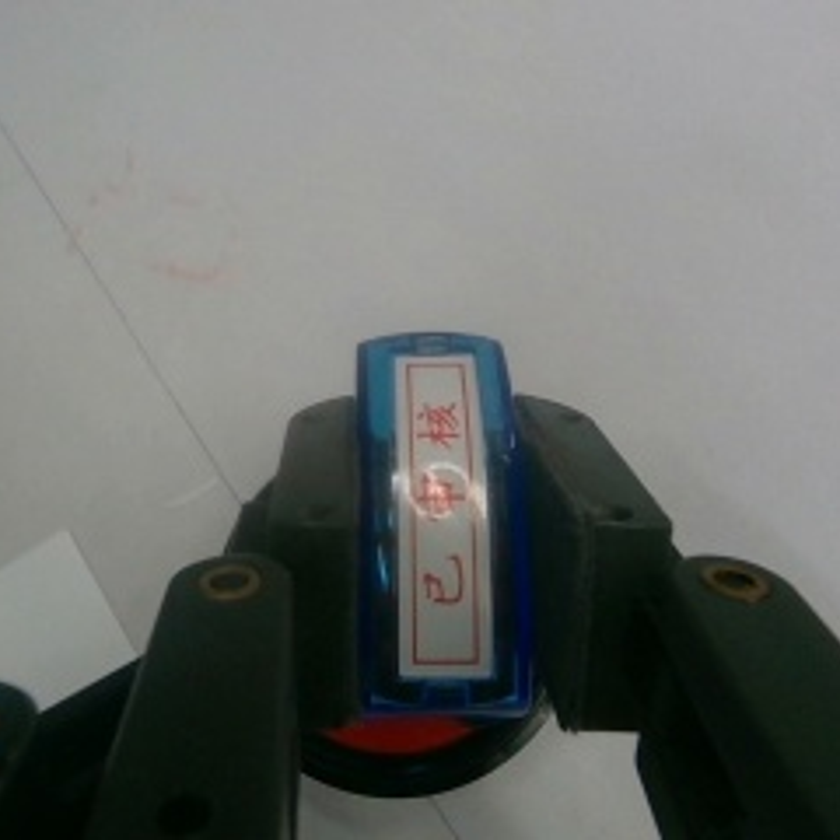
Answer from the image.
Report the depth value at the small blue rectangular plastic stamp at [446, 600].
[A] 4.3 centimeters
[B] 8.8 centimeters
B
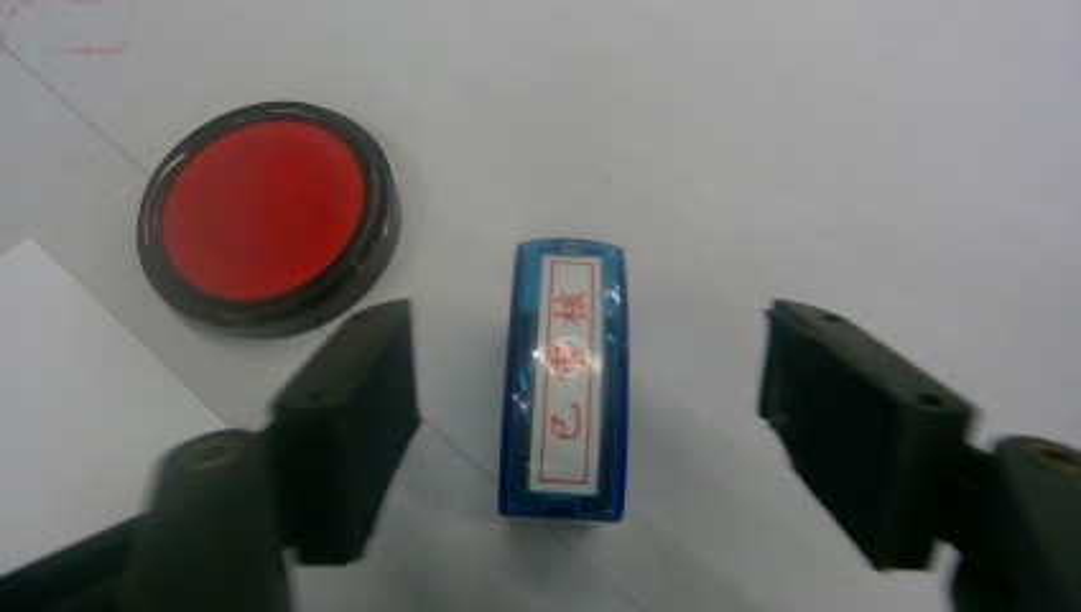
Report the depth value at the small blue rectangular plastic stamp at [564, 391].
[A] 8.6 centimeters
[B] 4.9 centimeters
A
